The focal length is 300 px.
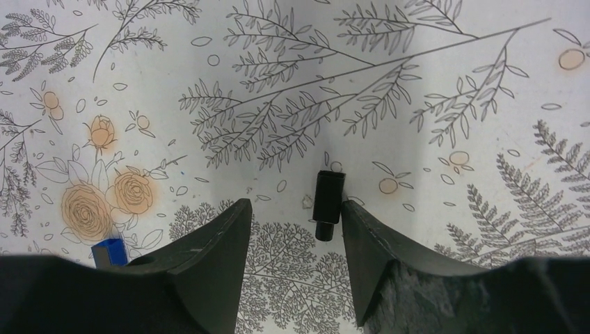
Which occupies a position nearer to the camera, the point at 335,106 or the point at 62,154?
the point at 335,106

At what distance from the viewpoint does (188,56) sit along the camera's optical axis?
0.155m

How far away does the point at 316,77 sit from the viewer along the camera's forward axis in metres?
0.143

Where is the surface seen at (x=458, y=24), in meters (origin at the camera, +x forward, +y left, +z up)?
(0.126, -0.068, 0.062)

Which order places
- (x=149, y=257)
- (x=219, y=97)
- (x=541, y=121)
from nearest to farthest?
(x=149, y=257), (x=541, y=121), (x=219, y=97)

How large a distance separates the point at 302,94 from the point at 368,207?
0.210 ft

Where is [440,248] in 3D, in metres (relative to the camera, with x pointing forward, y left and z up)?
(0.147, -0.070, -0.038)

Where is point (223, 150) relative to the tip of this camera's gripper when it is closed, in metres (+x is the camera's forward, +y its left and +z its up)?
(0.012, 0.039, 0.029)

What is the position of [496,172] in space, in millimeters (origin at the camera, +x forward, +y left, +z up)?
(134, -89, -1)

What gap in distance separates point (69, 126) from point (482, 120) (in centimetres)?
22.4

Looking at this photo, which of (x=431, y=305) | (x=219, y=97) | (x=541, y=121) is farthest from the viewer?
(x=219, y=97)

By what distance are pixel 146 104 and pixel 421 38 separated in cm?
14.4

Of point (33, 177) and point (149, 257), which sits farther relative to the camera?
point (33, 177)

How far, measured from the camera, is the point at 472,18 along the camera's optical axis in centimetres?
12.4

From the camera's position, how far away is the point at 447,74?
0.429ft

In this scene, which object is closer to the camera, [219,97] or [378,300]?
[378,300]

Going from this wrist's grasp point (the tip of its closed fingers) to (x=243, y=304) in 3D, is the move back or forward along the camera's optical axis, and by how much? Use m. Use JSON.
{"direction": "forward", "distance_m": 0.030}

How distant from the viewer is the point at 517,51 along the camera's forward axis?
0.404ft

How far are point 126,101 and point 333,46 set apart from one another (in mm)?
118

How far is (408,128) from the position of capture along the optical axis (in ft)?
0.455

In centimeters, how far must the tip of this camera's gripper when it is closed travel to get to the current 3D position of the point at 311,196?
1.1

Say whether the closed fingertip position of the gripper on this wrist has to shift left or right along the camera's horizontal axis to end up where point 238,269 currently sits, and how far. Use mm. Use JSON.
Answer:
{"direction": "left", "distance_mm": 22}

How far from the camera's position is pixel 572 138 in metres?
0.125

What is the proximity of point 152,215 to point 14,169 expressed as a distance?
0.105 metres

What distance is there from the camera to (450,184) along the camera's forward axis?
140 mm

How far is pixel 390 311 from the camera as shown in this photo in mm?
70

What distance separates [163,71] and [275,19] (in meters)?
0.066
